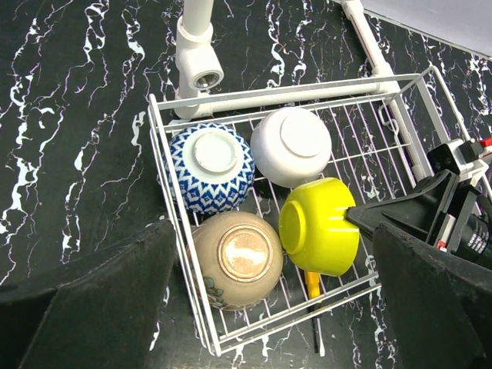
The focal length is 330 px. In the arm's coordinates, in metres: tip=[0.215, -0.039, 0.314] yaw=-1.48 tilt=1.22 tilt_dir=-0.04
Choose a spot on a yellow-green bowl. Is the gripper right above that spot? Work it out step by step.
Yellow-green bowl: pixel (318, 226)
Spot straight below the gripper: (205, 265)
Error right in the image ≈ 0.101 m
Error up in the image ≈ 0.037 m
Image right, in the arm's axes = (cos(yaw), sin(yaw)) = (cos(-1.48), sin(-1.48)) = (0.091, -0.996)
Image up, in the arm's axes = (-sin(yaw), cos(yaw)) = (0.996, 0.091)
Move = error right × image right + error up × image up = 0.101 × (0.091, -0.996) + 0.037 × (0.996, 0.091) = (0.046, -0.097) m
Goal = tip + move = (0.215, -0.039) + (0.046, -0.097) = (0.261, -0.136) m
Distance to move = √(0.046² + (-0.097)²) = 0.107 m
Lined up (within 0.02 m)? 0.107 ≥ 0.02, so no
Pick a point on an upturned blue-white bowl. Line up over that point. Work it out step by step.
Upturned blue-white bowl: pixel (213, 170)
Spot straight below the gripper: (205, 265)
Error right in the image ≈ 0.000 m
Error up in the image ≈ 0.099 m
Image right, in the arm's axes = (cos(yaw), sin(yaw)) = (cos(-1.48), sin(-1.48)) = (0.091, -0.996)
Image up, in the arm's axes = (-sin(yaw), cos(yaw)) = (0.996, 0.091)
Move = error right × image right + error up × image up = 0.000 × (0.091, -0.996) + 0.099 × (0.996, 0.091) = (0.099, 0.009) m
Goal = tip + move = (0.215, -0.039) + (0.099, 0.009) = (0.314, -0.030) m
Distance to move = √(0.099² + 0.009²) = 0.099 m
Lined up before the move (within 0.02 m)? 0.099 ≥ 0.02, so no
